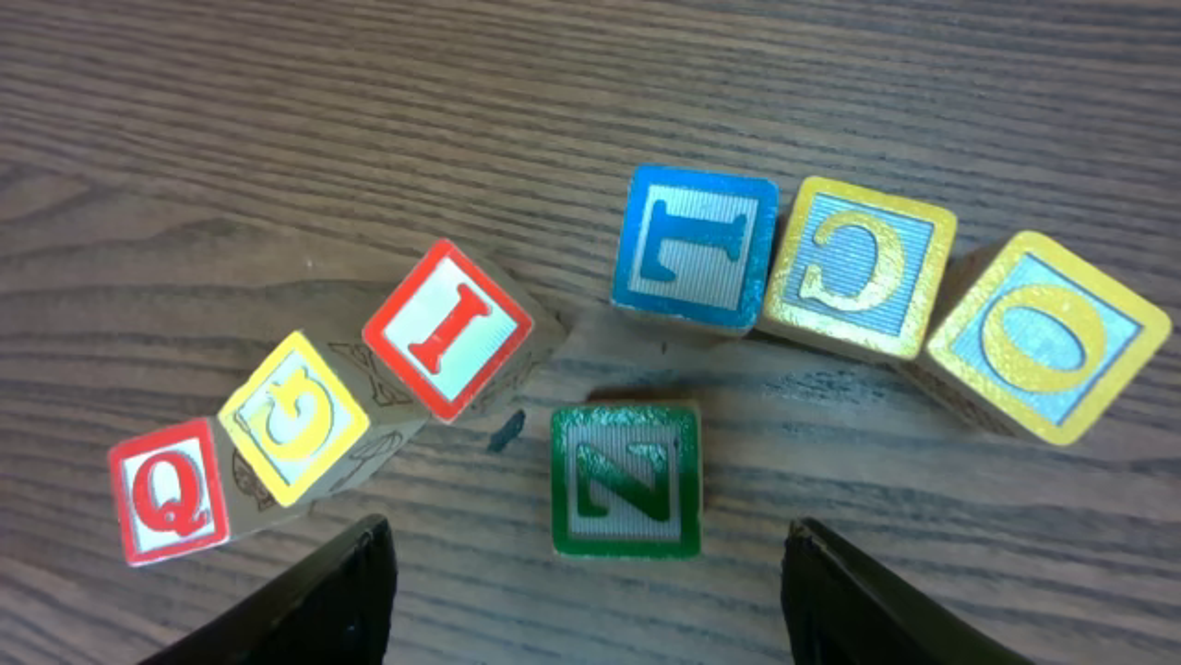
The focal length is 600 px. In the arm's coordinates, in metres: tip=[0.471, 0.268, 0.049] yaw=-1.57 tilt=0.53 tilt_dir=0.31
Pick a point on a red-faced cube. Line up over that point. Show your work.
Red-faced cube: at (462, 331)
Where the gripper would land: (605, 514)
Error right in the picture ~ -0.031 m
Error up in the picture ~ 0.036 m
Picture right, in the arm's axes = (cos(yaw), sin(yaw)) = (cos(-1.57), sin(-1.57)) = (0.001, -1.000)
Picture up, in the arm's axes = (-sin(yaw), cos(yaw)) = (1.000, 0.001)
Move = error right * picture right + error up * picture up = -0.031 * (0.001, -1.000) + 0.036 * (1.000, 0.001) = (0.036, 0.031) m
Target = tip + move = (0.471, 0.268) + (0.036, 0.031) = (0.507, 0.299) m
Length of the move = sqrt(0.036**2 + 0.031**2) = 0.048 m
Lined up before moving (within 0.02 m)? 0.048 >= 0.02, so no
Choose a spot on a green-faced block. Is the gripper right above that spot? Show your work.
Green-faced block: at (624, 473)
Where the gripper would land: (605, 514)
Error right in the picture ~ 0.004 m
Error up in the picture ~ 0.008 m
Picture right, in the arm's axes = (cos(yaw), sin(yaw)) = (cos(-1.57), sin(-1.57)) = (0.001, -1.000)
Picture up, in the arm's axes = (-sin(yaw), cos(yaw)) = (1.000, 0.001)
Move = error right * picture right + error up * picture up = 0.004 * (0.001, -1.000) + 0.008 * (1.000, 0.001) = (0.008, -0.004) m
Target = tip + move = (0.471, 0.268) + (0.008, -0.004) = (0.479, 0.264) m
Length of the move = sqrt(0.008**2 + (-0.004)**2) = 0.009 m
Lined up (within 0.02 m)? 0.009 < 0.02, so yes
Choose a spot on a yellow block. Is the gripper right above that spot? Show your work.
Yellow block: at (868, 239)
Where the gripper would land: (605, 514)
Error right in the picture ~ 0.050 m
Error up in the picture ~ 0.053 m
Picture right, in the arm's axes = (cos(yaw), sin(yaw)) = (cos(-1.57), sin(-1.57)) = (0.001, -1.000)
Picture up, in the arm's axes = (-sin(yaw), cos(yaw)) = (1.000, 0.001)
Move = error right * picture right + error up * picture up = 0.050 * (0.001, -1.000) + 0.053 * (1.000, 0.001) = (0.053, -0.050) m
Target = tip + move = (0.471, 0.268) + (0.053, -0.050) = (0.524, 0.218) m
Length of the move = sqrt(0.053**2 + (-0.050)**2) = 0.073 m
Lined up (within 0.02 m)? 0.073 >= 0.02, so no
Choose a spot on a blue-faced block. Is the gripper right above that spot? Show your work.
Blue-faced block: at (698, 222)
Where the gripper would land: (605, 514)
Error right in the picture ~ 0.018 m
Error up in the picture ~ 0.057 m
Picture right, in the arm's axes = (cos(yaw), sin(yaw)) = (cos(-1.57), sin(-1.57)) = (0.001, -1.000)
Picture up, in the arm's axes = (-sin(yaw), cos(yaw)) = (1.000, 0.001)
Move = error right * picture right + error up * picture up = 0.018 * (0.001, -1.000) + 0.057 * (1.000, 0.001) = (0.057, -0.018) m
Target = tip + move = (0.471, 0.268) + (0.057, -0.018) = (0.528, 0.250) m
Length of the move = sqrt(0.057**2 + (-0.018)**2) = 0.060 m
Lined up (within 0.02 m)? 0.060 >= 0.02, so no
